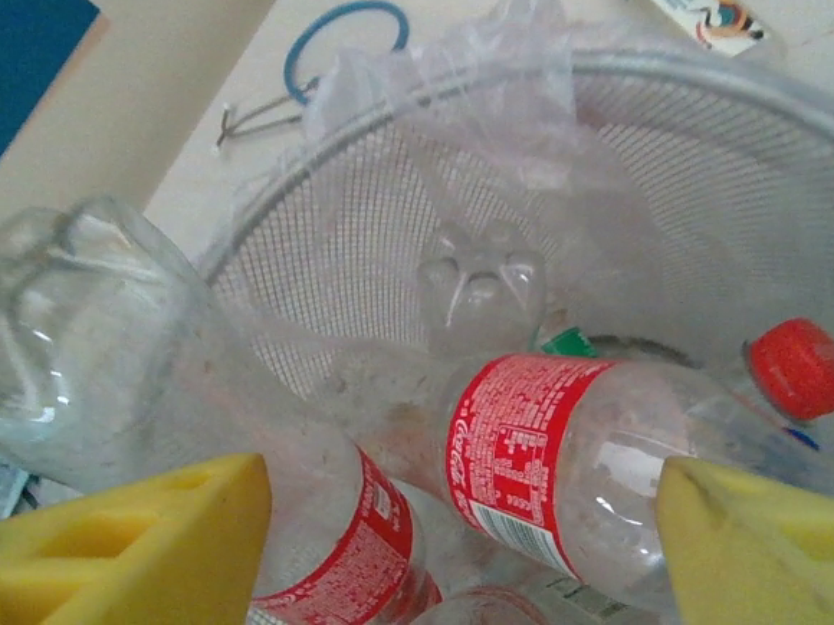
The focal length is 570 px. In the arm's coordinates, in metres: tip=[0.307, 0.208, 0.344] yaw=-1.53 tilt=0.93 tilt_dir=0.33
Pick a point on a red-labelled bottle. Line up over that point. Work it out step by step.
Red-labelled bottle: pixel (567, 474)
Going straight down, the gripper lands at: (539, 496)
Offset right in the image ≈ 0.007 m
Offset up in the image ≈ 0.005 m
Image right, in the arm's axes = (cos(yaw), sin(yaw)) = (cos(-1.53), sin(-1.53)) = (0.041, -0.999)
Image up, in the arm's axes = (-sin(yaw), cos(yaw)) = (0.999, 0.041)
Move = offset right × image right + offset up × image up = 0.007 × (0.041, -0.999) + 0.005 × (0.999, 0.041) = (0.005, -0.007) m
Target = tip + move = (0.307, 0.208) + (0.005, -0.007) = (0.312, 0.201) m
Distance to move = √(0.005² + (-0.007)²) = 0.009 m
Lined up before the move (within 0.02 m)? 0.009 < 0.02, so yes
